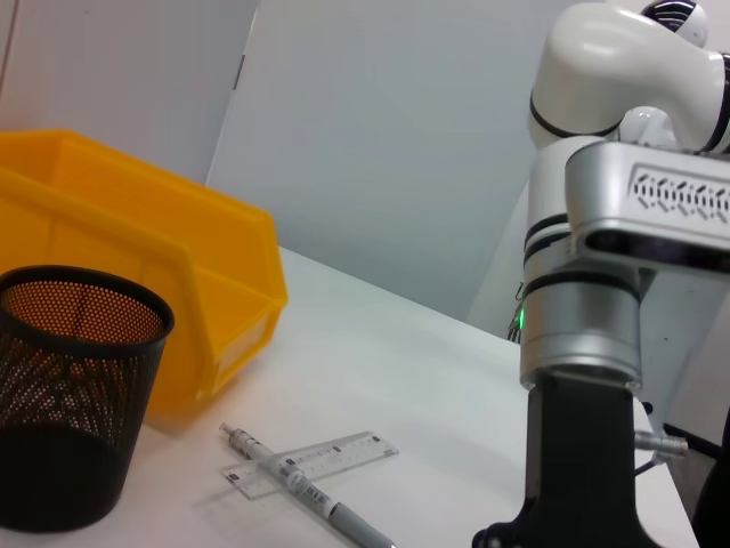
the spot at (315, 484) distance from viewpoint = 43.9cm
depth to the spot at (402, 220) = 93.1cm
range delta the spot at (692, 34) minus the spot at (295, 464) = 146.2cm
